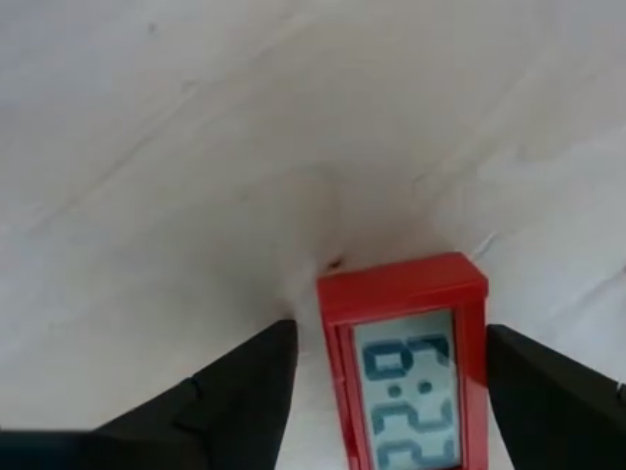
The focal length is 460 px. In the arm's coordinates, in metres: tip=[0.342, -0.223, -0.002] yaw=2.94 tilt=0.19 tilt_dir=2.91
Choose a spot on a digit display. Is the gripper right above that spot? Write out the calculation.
Digit display: at (405, 345)
Spot straight below the gripper: (387, 342)
Error right in the image ≈ 0.001 m
Error up in the image ≈ 0.005 m
Image right, in the arm's axes = (cos(yaw), sin(yaw)) = (cos(2.94), sin(2.94)) = (-0.980, 0.200)
Image up, in the arm's axes = (-sin(yaw), cos(yaw)) = (-0.200, -0.980)
Move = error right × image right + error up × image up = 0.001 × (-0.980, 0.200) + 0.005 × (-0.200, -0.980) = (-0.002, -0.005) m
Target = tip + move = (0.342, -0.223) + (-0.002, -0.005) = (0.340, -0.228) m
Distance to move = √((-0.002)² + (-0.005)²) = 0.005 m
Lined up (within 0.02 m)? 0.005 < 0.02, so yes
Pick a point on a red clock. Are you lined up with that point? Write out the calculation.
Red clock: at (402, 309)
Spot straight below the gripper: (387, 342)
Error right in the image ≈ -0.001 m
Error up in the image ≈ 0.015 m
Image right, in the arm's axes = (cos(yaw), sin(yaw)) = (cos(2.94), sin(2.94)) = (-0.980, 0.200)
Image up, in the arm's axes = (-sin(yaw), cos(yaw)) = (-0.200, -0.980)
Move = error right × image right + error up × image up = -0.001 × (-0.980, 0.200) + 0.015 × (-0.200, -0.980) = (-0.002, -0.015) m
Target = tip + move = (0.342, -0.223) + (-0.002, -0.015) = (0.340, -0.238) m
Distance to move = √((-0.002)² + (-0.015)²) = 0.015 m
Lined up (within 0.02 m)? 0.015 < 0.02, so yes
